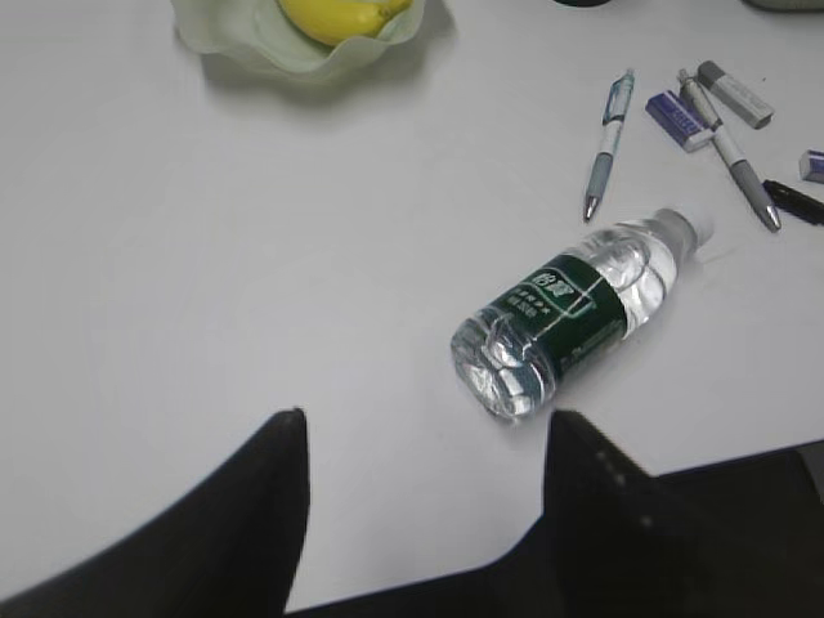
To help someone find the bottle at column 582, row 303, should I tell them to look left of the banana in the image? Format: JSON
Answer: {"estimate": "no"}
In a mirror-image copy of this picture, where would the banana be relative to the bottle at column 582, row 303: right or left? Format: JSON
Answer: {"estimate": "right"}
